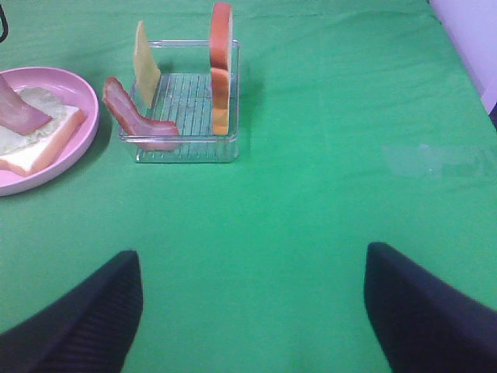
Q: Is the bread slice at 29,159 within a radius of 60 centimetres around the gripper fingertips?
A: yes
